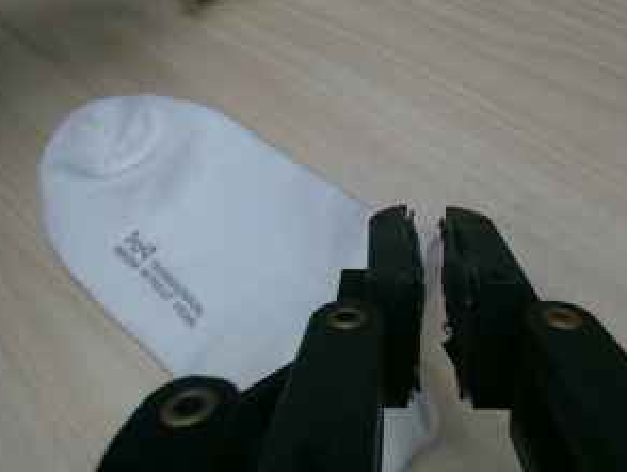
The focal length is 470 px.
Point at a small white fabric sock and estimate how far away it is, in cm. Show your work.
Pixel: (207, 240)
Edge pixels: (128, 330), (251, 135)
Size in the image = √((251 - 128)² + (330 - 135)²) = 231 px
Actual size ≈ 8.2 cm
Depth = focal length × actual size / size in the image = 470 × 8.2 / 231 = 16.7 cm
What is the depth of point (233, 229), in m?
0.164
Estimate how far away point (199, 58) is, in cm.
20.9
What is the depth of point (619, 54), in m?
0.190
